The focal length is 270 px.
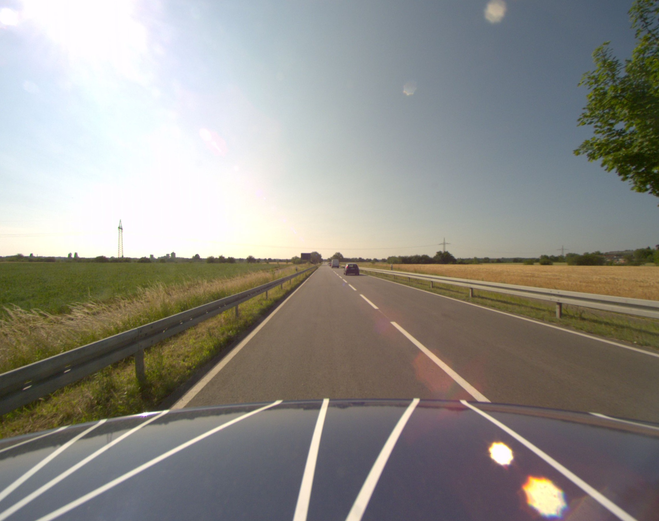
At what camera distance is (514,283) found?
21.6 m

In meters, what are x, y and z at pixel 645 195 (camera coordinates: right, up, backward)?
(6.63, 1.35, -5.69)

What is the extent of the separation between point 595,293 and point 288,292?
58.5 ft

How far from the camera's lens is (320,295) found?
13.7 metres

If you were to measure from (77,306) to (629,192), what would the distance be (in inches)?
730

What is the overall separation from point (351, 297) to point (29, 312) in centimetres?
1288

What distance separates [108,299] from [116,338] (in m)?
10.5

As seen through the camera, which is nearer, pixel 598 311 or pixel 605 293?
pixel 598 311

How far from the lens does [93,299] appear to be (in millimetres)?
14028

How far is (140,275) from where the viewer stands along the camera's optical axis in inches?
1163

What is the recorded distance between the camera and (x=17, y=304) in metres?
12.8

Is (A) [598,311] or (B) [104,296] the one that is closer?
(A) [598,311]

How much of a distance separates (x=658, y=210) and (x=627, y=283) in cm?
1938

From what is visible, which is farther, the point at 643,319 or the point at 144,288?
the point at 144,288

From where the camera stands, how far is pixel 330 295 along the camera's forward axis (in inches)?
531

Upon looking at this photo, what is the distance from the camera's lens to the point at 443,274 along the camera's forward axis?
31109 millimetres

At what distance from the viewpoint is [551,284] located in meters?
19.4

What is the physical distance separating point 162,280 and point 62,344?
23.5m

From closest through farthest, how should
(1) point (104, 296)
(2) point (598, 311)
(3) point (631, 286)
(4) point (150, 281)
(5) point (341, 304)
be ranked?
(2) point (598, 311) → (5) point (341, 304) → (1) point (104, 296) → (3) point (631, 286) → (4) point (150, 281)

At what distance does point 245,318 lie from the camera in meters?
8.17

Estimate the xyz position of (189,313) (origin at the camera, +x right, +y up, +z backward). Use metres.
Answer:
(-4.32, -1.62, -8.17)

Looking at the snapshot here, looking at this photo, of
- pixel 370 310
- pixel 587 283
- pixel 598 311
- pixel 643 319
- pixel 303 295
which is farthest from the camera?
pixel 587 283

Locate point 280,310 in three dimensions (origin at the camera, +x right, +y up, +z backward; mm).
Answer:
(-1786, -1816, -9692)
